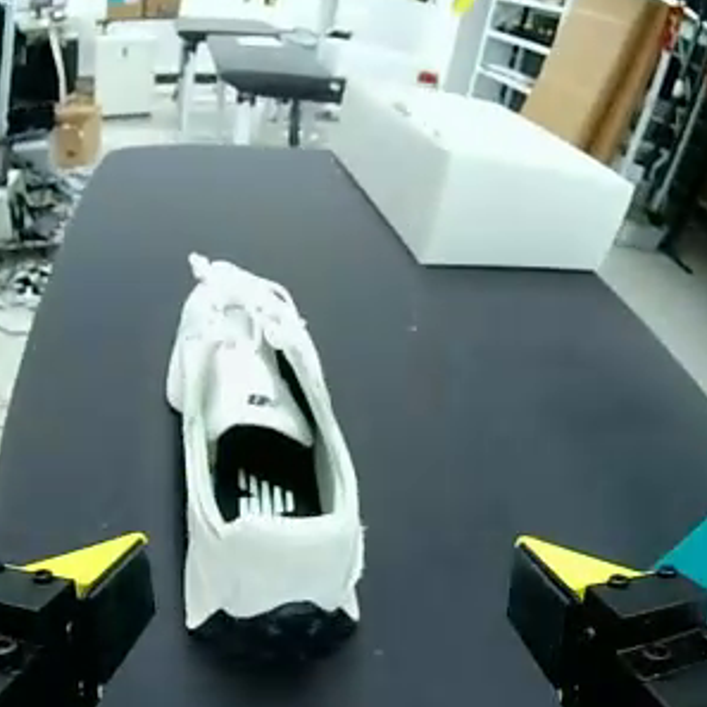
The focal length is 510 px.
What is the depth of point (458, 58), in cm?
412.0
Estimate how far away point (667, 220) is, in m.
3.054
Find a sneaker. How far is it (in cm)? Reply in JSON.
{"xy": [274, 527], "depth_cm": 18.2}
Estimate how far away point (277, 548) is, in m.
0.183
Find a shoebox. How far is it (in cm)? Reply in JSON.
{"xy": [470, 182], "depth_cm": 50.0}
